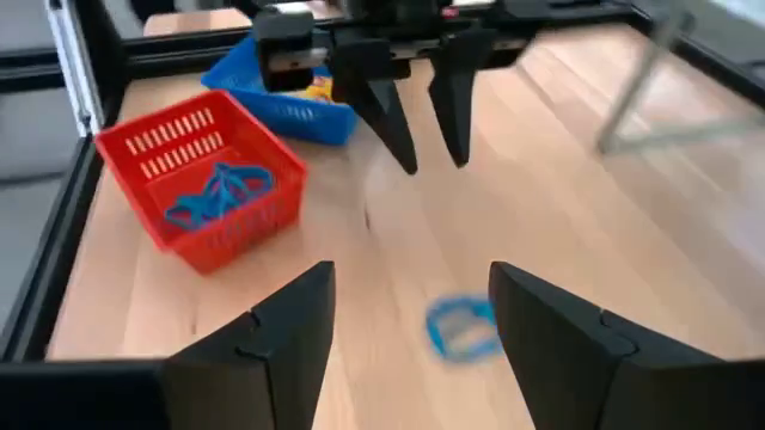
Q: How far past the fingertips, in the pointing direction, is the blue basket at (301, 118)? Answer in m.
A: To be level with the blue basket at (301, 118), the gripper must still advance 0.278 m.
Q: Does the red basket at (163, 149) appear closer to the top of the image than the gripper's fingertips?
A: Yes.
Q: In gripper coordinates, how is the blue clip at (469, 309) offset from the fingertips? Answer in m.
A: The TCP reaches the blue clip at (469, 309) after a tool-frame translation of 0.052 m right, 0.104 m down and 0.136 m forward.
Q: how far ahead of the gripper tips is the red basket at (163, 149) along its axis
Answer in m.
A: Moving straight along its axis, the tool tip reaches the level of the red basket at (163, 149) after 0.244 m.
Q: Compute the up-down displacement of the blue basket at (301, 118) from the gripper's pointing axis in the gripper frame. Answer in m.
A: In the gripper frame, the vertical correction needed to align with the blue basket at (301, 118) is 0.011 m up.
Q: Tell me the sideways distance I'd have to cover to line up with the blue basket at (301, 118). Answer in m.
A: Centering the tool tip on the blue basket at (301, 118) calls for a sideways translation of 0.085 m left.
